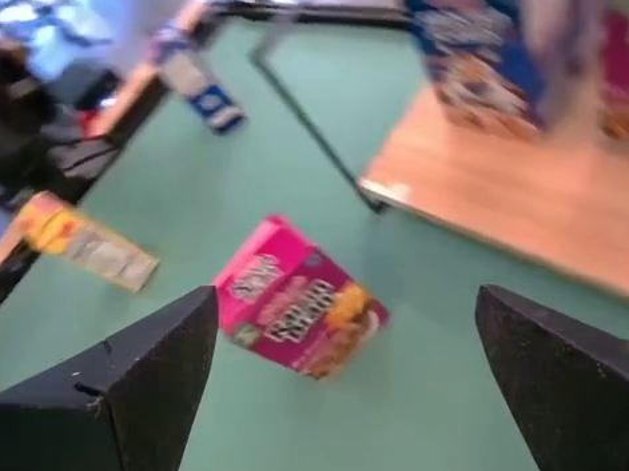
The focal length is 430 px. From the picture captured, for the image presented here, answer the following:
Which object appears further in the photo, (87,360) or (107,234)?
(107,234)

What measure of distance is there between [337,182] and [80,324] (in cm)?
34.8

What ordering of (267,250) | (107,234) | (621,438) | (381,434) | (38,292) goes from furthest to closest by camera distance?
1. (38,292)
2. (107,234)
3. (381,434)
4. (267,250)
5. (621,438)

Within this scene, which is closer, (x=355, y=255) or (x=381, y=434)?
(x=381, y=434)

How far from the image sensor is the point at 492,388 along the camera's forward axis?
0.274 meters

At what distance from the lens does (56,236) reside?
1.335 feet

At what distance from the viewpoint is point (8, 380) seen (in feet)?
1.730

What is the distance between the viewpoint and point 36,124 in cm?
32.8

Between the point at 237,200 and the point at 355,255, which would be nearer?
the point at 355,255

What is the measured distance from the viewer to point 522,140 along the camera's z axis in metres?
0.291

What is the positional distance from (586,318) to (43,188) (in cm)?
62.9

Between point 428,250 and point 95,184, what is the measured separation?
522 mm

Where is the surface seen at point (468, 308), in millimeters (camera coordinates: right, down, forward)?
(108, 52, 305)

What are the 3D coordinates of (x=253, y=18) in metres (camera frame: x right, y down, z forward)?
(-0.092, -0.327, 0.649)

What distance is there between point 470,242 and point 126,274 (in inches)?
13.88

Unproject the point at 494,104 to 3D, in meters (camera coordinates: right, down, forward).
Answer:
(0.116, -0.084, 0.276)

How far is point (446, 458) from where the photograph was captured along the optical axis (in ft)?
0.882

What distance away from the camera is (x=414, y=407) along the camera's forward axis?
11.50 inches

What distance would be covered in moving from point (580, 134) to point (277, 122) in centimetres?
32.4

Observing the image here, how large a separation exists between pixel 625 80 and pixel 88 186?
647 millimetres

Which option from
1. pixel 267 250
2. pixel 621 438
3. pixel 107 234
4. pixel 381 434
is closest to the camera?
pixel 621 438

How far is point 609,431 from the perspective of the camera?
0.213ft

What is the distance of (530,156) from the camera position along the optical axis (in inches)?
11.18
